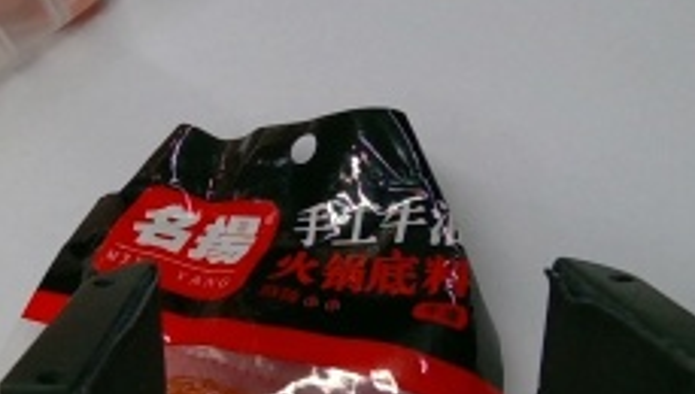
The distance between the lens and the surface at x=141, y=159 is 203 millimetres.
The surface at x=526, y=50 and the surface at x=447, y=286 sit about 97 millimetres from each other.
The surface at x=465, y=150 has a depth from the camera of 182 millimetres.
